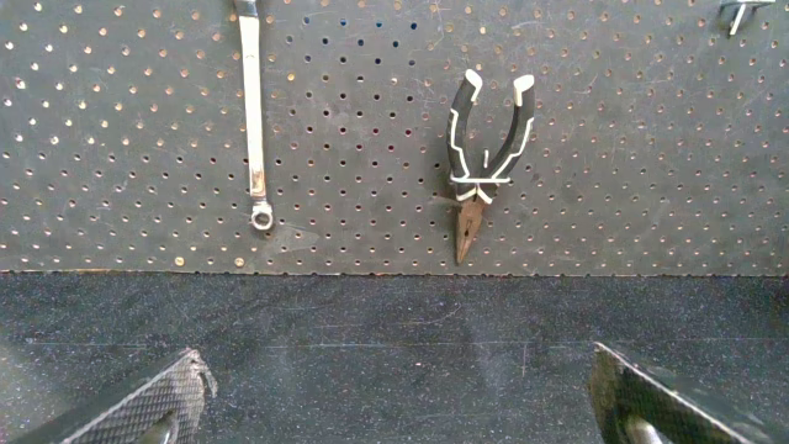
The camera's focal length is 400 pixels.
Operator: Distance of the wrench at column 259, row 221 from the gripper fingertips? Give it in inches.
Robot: The gap is 10.6 in.
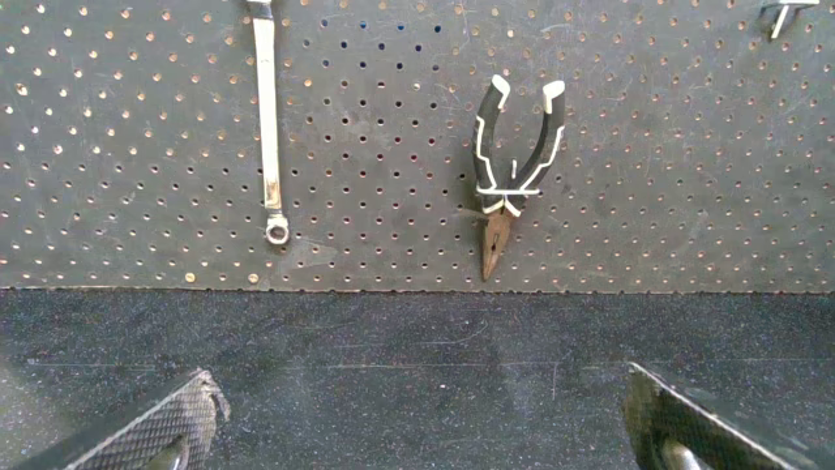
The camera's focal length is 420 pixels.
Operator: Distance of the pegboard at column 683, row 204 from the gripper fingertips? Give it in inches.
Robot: The gap is 13.7 in.
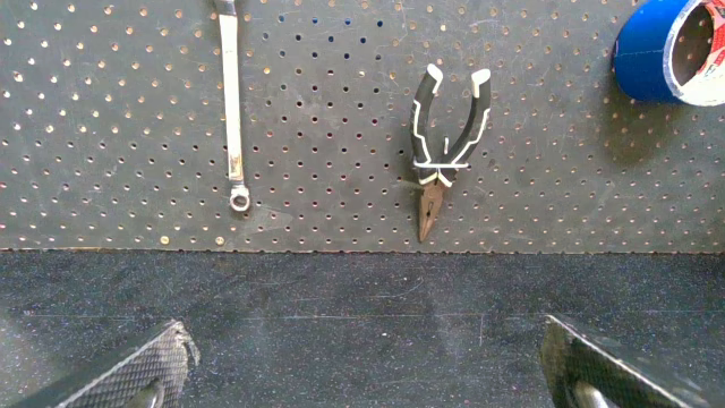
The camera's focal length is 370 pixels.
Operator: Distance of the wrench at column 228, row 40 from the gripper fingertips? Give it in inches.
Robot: The gap is 10.3 in.
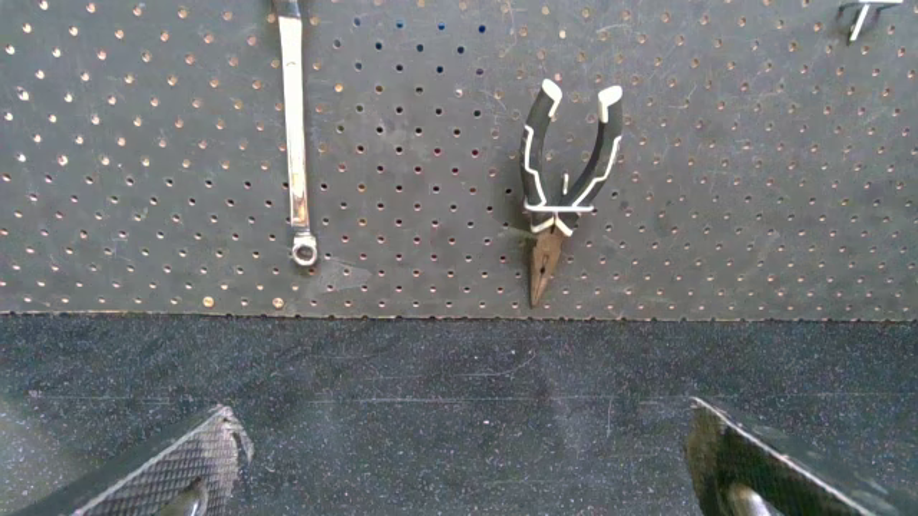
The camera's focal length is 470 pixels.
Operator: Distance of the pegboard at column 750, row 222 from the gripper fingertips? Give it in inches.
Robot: The gap is 13.7 in.
